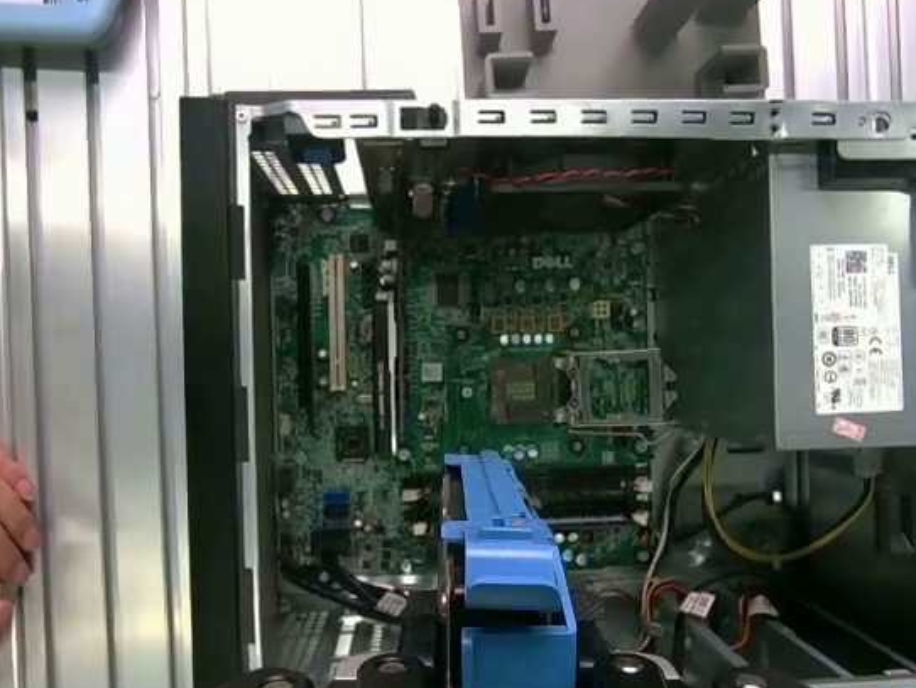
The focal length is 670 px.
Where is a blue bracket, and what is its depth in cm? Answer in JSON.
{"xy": [519, 665], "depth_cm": 12.4}
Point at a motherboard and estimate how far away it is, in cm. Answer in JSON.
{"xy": [430, 344], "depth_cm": 43.7}
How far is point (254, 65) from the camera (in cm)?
45.0
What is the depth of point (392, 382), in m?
0.365
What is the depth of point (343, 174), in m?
0.393
